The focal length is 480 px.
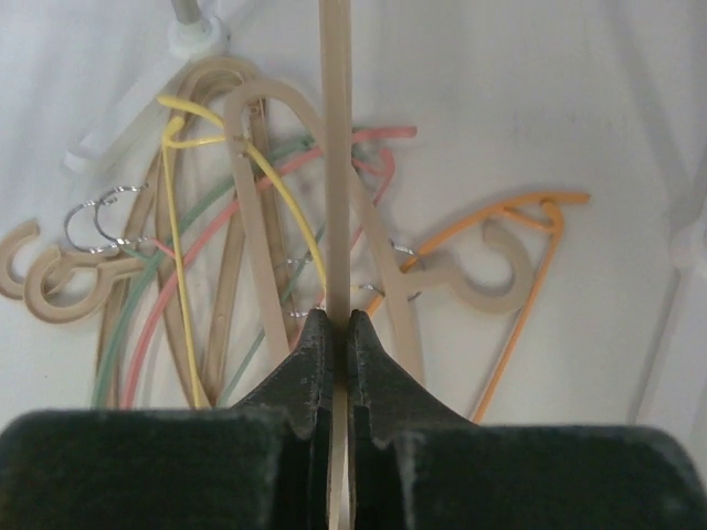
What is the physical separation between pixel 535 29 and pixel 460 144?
167mm

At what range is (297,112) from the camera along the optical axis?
0.434 metres

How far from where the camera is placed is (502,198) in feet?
1.411

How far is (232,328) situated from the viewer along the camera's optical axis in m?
0.394

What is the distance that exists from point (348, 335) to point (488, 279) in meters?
0.306

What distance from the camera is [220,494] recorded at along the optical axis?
3.0cm

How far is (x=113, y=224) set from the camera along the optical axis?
431 mm

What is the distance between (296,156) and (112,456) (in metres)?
0.432

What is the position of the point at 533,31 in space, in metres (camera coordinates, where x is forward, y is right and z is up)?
(0.498, 0.188, 0.245)

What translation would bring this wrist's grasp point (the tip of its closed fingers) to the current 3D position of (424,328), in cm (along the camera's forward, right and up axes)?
(24.1, 6.2, -3.5)

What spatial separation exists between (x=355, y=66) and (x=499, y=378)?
33.3 centimetres

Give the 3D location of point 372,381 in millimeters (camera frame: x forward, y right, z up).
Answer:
(89, 4, -22)

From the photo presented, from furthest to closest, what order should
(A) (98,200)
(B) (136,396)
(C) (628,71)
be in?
(C) (628,71) > (A) (98,200) > (B) (136,396)

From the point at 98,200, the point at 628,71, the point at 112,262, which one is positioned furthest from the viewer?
the point at 628,71

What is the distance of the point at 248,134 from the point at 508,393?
12.95 inches

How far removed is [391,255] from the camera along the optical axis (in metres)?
0.388

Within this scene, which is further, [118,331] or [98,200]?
[98,200]

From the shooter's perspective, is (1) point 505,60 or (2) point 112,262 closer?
(2) point 112,262

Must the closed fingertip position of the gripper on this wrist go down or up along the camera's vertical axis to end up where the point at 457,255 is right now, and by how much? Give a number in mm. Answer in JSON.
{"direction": "up", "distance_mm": 25}

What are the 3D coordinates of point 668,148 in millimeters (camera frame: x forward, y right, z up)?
(444, 294, 109)

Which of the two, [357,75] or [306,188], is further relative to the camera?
[357,75]

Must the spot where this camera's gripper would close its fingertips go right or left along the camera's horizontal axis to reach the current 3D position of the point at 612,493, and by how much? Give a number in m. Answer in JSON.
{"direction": "right", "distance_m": 0.020}

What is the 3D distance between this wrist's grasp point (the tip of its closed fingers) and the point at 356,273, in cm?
25.9

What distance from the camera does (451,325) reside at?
39.1 cm

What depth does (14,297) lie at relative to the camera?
0.406 meters

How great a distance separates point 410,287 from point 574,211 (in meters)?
0.168

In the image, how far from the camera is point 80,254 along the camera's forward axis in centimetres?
41.7
